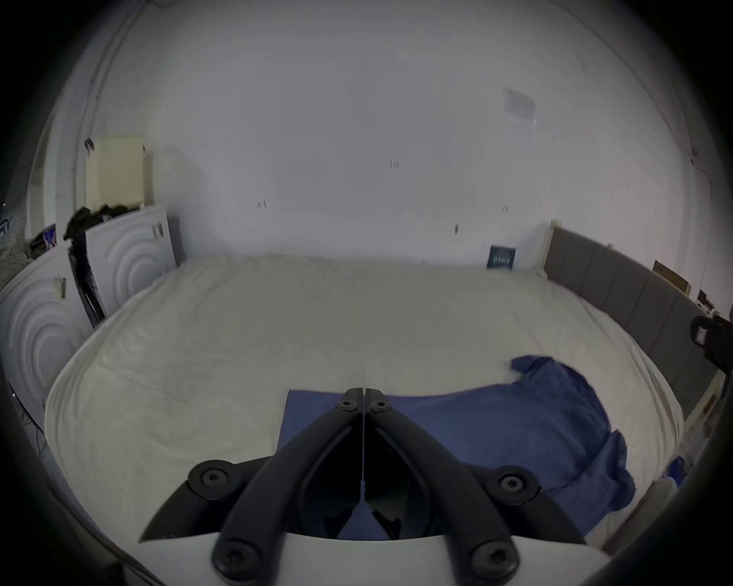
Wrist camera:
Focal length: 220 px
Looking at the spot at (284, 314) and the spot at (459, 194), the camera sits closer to the spot at (284, 314).
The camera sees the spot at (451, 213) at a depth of 0.968 m.
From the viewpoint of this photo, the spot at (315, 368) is 0.391 m away.
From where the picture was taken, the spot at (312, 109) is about 0.748 m away.
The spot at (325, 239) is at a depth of 1.039 m.
